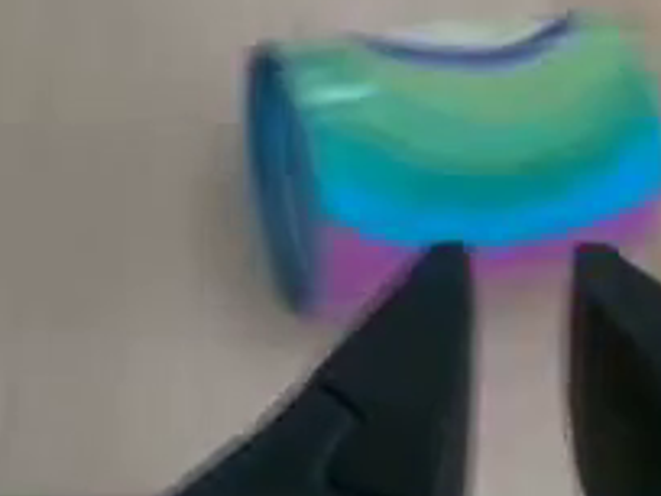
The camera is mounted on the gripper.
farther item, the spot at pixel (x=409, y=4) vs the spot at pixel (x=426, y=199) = spot at pixel (x=409, y=4)
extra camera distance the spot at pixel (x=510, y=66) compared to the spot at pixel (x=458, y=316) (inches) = 5.5
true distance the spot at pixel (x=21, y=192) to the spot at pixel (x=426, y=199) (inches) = 4.0
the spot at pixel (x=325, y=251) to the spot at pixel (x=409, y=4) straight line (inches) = 4.1
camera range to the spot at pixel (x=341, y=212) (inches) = 8.5
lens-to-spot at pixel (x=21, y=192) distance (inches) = 10.2
